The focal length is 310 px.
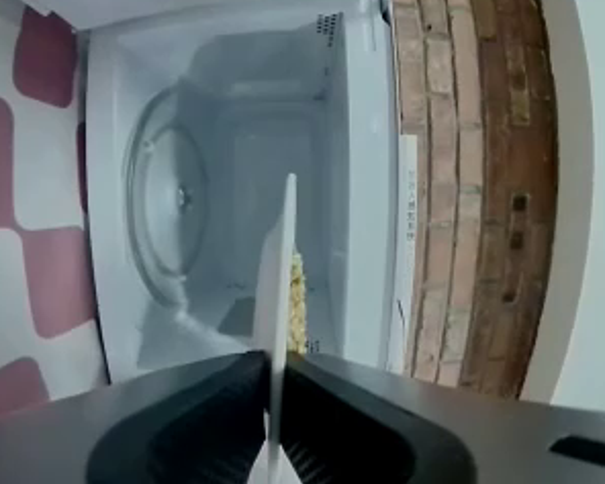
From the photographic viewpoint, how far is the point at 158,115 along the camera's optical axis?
260 millimetres

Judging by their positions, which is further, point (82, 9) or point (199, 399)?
point (82, 9)

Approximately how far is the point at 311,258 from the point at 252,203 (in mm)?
121

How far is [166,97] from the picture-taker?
0.894ft

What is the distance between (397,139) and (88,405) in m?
0.207

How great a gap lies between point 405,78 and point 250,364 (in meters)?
0.581

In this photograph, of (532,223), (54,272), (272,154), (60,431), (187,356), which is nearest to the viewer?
(60,431)

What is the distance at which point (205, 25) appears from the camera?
0.184 m

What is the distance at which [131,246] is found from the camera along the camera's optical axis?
0.227m

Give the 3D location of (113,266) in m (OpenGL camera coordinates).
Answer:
(-0.149, -0.023, -0.219)

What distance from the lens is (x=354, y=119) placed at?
0.629 ft

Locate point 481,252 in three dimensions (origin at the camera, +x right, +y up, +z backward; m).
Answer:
(0.355, -0.027, -0.583)

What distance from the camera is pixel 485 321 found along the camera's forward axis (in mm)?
613

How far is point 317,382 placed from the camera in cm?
8.9

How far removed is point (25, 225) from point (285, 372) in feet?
0.631

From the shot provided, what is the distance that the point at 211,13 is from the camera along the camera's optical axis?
0.569ft

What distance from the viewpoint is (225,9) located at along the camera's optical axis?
0.562ft

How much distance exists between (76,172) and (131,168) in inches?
1.80

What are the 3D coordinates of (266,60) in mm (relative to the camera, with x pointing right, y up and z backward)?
(-35, 192, -288)

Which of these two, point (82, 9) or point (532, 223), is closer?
point (82, 9)

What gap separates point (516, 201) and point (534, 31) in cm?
35.9

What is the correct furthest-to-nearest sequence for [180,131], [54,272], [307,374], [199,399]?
[180,131]
[54,272]
[307,374]
[199,399]

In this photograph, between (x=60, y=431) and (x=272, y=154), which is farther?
(x=272, y=154)
